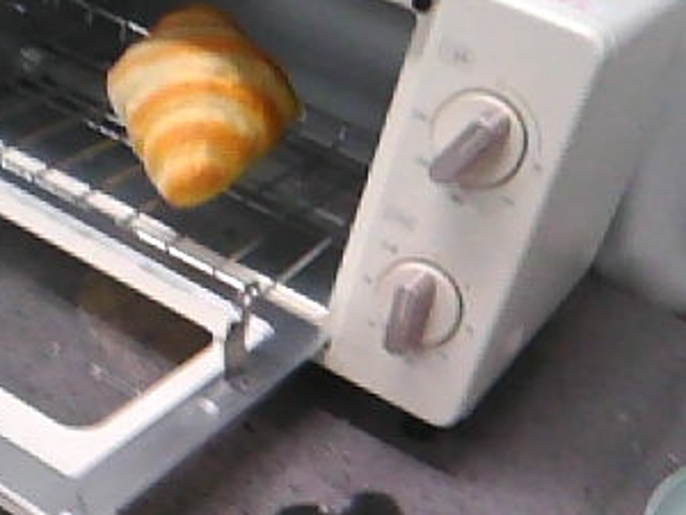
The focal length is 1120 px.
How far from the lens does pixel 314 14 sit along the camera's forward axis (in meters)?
0.69

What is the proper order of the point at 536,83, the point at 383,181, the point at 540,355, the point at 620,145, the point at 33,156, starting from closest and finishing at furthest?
the point at 536,83
the point at 383,181
the point at 620,145
the point at 33,156
the point at 540,355

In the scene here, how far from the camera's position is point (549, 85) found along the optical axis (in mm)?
394

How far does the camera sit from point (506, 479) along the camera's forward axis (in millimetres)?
491

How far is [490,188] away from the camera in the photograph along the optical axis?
41.7 cm

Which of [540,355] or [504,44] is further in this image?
[540,355]

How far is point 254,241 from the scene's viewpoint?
0.53 metres

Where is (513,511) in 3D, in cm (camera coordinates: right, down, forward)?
(7.2, 10.8, 47.3)

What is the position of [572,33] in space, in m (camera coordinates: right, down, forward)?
(0.079, -0.077, 0.386)

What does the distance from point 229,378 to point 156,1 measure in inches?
14.19

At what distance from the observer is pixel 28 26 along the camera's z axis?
2.067 ft

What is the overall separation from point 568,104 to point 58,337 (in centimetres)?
24.4

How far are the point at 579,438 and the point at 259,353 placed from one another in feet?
0.57

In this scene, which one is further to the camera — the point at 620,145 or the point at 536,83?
the point at 620,145

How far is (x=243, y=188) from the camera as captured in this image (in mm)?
577

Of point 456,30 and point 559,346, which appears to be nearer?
point 456,30

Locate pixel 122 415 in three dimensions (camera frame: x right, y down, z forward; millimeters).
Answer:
(-80, 57, 406)

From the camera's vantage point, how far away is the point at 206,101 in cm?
47.6

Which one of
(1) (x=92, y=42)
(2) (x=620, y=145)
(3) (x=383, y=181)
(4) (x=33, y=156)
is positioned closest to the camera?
(3) (x=383, y=181)

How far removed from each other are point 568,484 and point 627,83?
17.9 centimetres

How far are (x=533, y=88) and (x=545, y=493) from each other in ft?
0.62

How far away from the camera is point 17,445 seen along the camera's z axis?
379 mm
